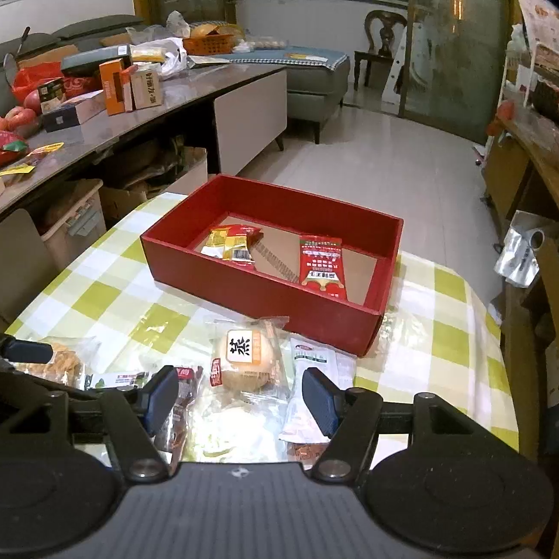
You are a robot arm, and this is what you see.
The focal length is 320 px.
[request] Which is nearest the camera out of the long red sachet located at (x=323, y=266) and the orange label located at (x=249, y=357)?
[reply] orange label
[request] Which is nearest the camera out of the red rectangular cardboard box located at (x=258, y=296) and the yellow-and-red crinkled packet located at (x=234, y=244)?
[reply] red rectangular cardboard box
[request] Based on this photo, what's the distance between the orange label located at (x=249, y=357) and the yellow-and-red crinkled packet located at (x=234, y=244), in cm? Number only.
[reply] 17.7
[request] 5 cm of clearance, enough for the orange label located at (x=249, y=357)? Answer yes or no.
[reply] yes
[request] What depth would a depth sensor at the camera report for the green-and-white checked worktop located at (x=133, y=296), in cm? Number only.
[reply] 39.6
